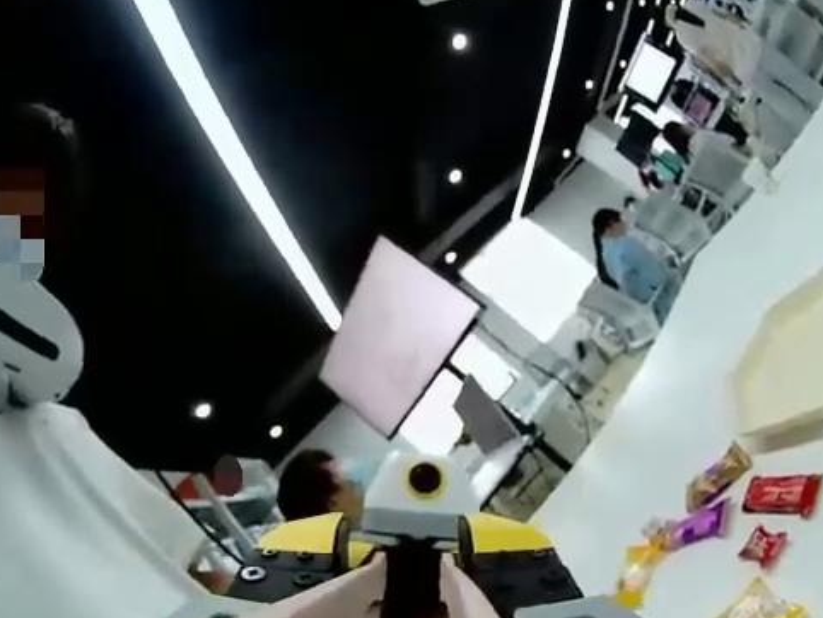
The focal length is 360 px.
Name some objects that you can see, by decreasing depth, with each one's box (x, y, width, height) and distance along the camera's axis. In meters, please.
- computer monitor: [321, 237, 161, 202], 1.031 m
- yellow candy wrapper: [615, 545, 51, 64], 0.260 m

